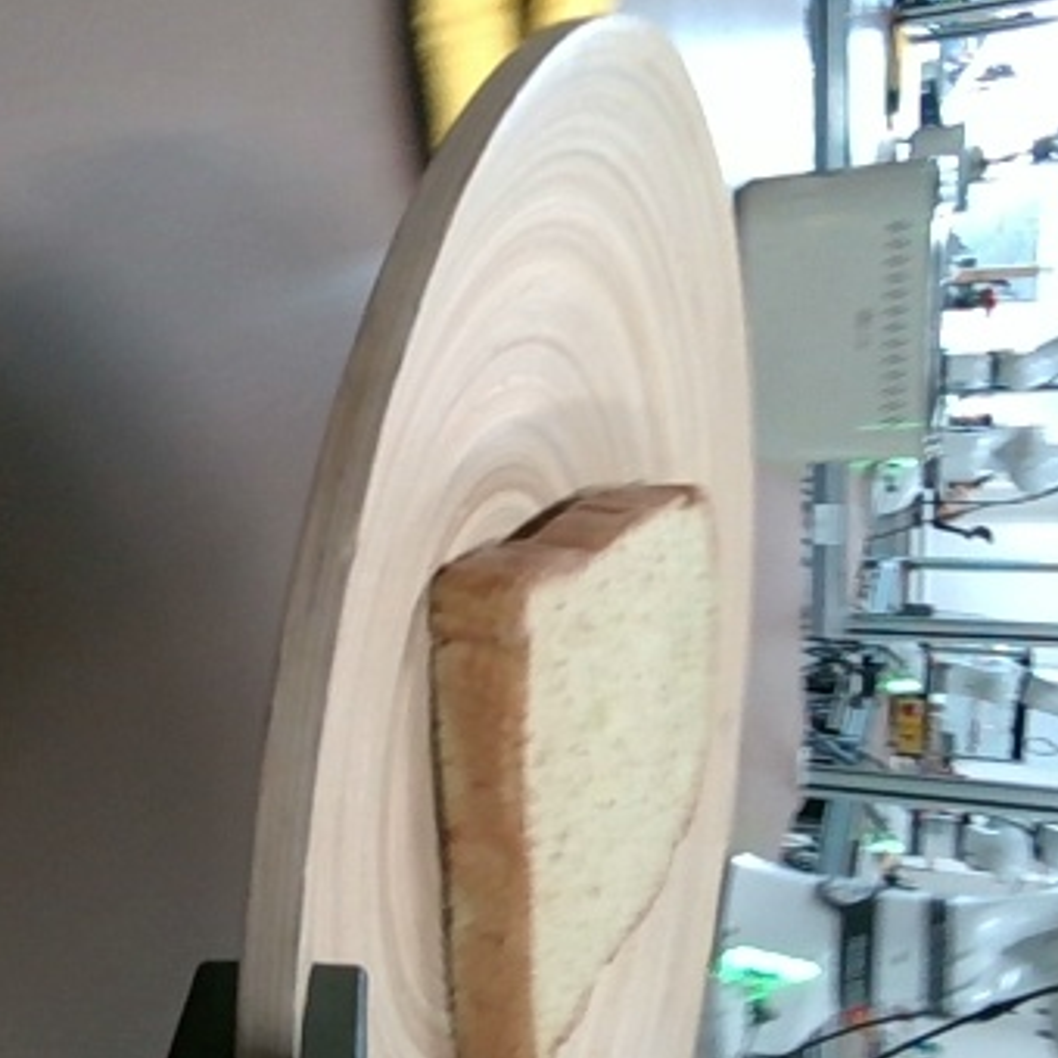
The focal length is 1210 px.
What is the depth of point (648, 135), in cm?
24.8
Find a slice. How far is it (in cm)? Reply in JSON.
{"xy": [574, 630], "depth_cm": 23.7}
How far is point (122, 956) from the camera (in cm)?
32.7
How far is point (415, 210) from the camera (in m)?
0.164
